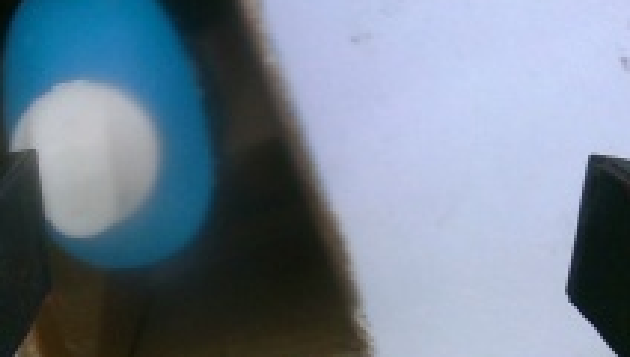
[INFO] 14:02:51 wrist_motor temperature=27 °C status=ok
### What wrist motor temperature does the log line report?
The log line reports a wrist motor temperature of 27 °C.

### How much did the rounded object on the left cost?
I can't tell its price from a photo.

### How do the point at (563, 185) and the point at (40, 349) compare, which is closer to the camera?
I'd say the point at (40, 349).

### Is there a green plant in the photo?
No, there is no green plant in view.

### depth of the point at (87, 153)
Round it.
About 0.13 meters from the camera.

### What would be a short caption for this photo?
Blue and white object beside a pale surface

